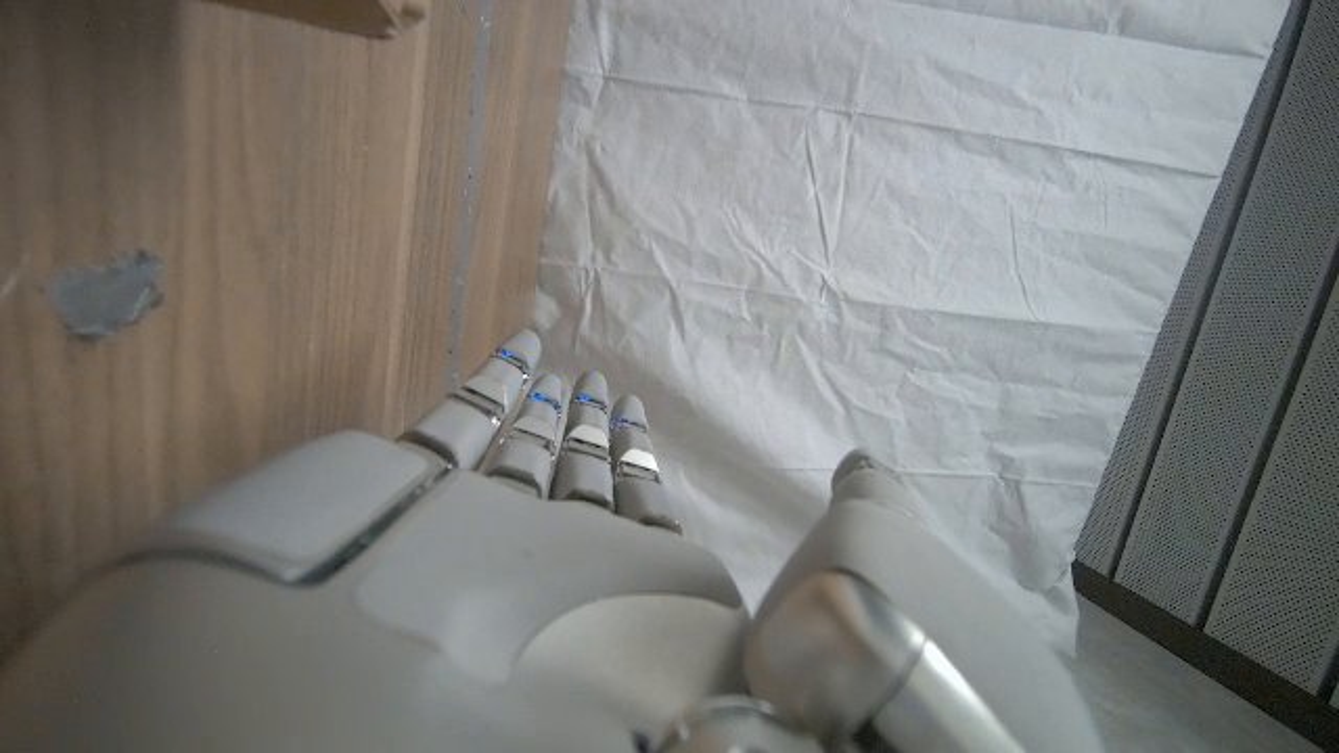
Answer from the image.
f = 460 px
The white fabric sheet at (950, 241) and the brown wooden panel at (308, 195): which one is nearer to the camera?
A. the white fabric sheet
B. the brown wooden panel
B
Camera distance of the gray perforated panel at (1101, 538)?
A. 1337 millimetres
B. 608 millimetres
A
